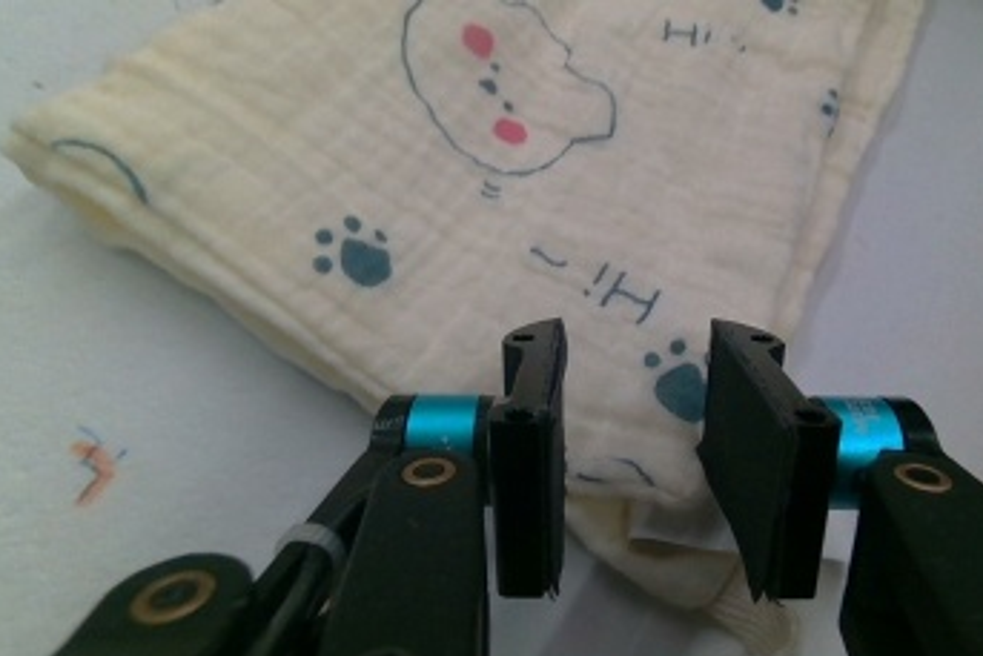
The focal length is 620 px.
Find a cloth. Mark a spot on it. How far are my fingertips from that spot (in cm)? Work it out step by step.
Where the fingertips would meet: at (629, 384), depth ≈ 11.4 cm
Cloth: at (543, 187), depth ≈ 13.2 cm
Ahead = object depth - fingertip depth = 13.2 - 11.4 = 1.8 cm
Right of the fingertips ≈ -1.7 cm
Down from the fingertips ≈ -4.1 cm
Straight-line distance = √(ahead² + right² + down²) = √(1.8² + (-1.7)² + (-4.1)²) = 4.8 cm
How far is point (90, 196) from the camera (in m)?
0.094
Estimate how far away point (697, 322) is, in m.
0.119
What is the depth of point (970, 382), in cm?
14.2
